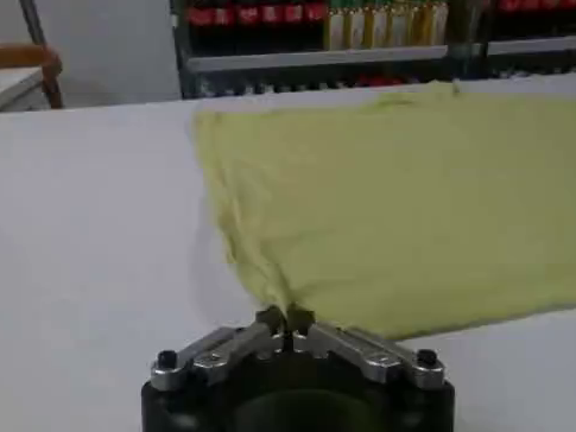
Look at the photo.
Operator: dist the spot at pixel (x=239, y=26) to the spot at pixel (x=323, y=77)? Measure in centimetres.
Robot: 44.1
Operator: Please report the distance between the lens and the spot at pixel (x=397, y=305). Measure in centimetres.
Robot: 23.9
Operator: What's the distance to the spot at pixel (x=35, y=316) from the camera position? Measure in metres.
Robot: 0.229
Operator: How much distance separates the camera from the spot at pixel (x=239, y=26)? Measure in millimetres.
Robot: 1251
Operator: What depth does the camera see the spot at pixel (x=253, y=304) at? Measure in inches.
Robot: 9.5
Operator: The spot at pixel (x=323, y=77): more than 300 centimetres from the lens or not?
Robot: no
